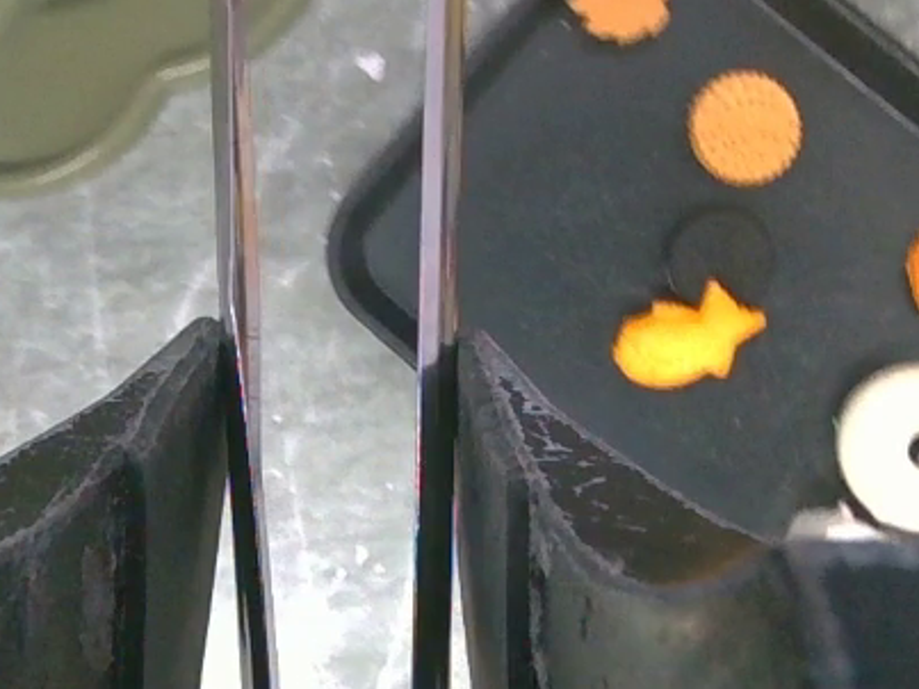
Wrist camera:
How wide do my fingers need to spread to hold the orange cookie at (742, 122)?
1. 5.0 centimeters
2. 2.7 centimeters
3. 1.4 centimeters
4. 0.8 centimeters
1.
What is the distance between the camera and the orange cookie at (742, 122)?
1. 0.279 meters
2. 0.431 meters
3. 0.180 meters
2.
